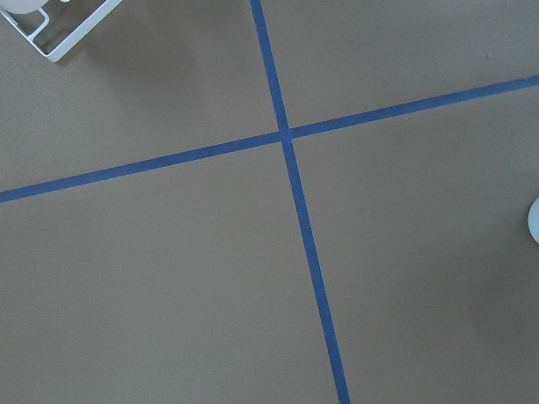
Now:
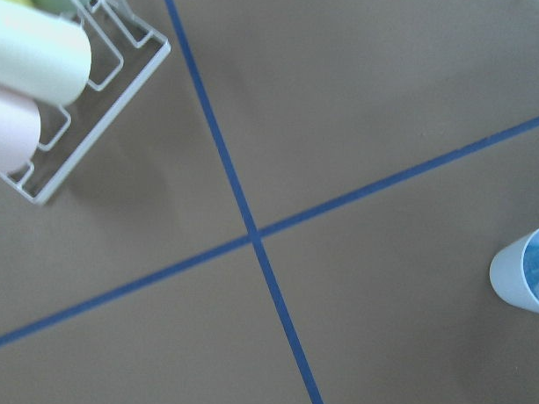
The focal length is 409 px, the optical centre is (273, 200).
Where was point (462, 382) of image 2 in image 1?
[476, 318]
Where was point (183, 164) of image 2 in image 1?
[217, 43]
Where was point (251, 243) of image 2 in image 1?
[280, 141]
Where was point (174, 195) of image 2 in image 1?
[203, 76]
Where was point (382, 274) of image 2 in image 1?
[415, 197]
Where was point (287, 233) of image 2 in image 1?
[321, 137]
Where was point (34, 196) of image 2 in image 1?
[46, 53]
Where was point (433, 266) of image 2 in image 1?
[471, 197]
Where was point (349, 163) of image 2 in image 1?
[401, 73]
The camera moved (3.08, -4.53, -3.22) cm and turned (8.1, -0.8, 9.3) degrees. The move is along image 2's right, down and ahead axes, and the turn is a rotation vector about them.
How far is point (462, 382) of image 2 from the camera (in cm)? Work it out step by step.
In image 1: (476, 318)
Lens distortion: small
Corrected for the turn = (476, 318) rotated by (-8.1, 0.8, -9.3) degrees = (515, 347)
Shift in x = 515 - 462 = 53 px
Pixels from centre = 515 - 273 = 242 px
Depth = (focal length * move right - pixels from centre * move ahead) / shift = (409 * 3.08 - 242 * (-3.22)) / 53 = (1259.72 - (-779.24)) / 53 = 2038.96 / 53 = 38.5 cm
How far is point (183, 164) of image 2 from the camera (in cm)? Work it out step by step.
In image 1: (217, 43)
Lens distortion: small
Corrected for the turn = (217, 43) rotated by (-8.1, 0.8, -9.3) degrees = (206, 116)
Shift in y = 116 - 164 = -48 px
Pixels from centre = 116 - 200 = -84 px
Depth = (focal length * move down - pixels from centre * move ahead) / shift = (409 * (-4.53) - (-84) * (-3.22)) / (-48) = (-1852.77 - 270.48) / (-48) = -2123.25 / (-48) = 44.2 cm
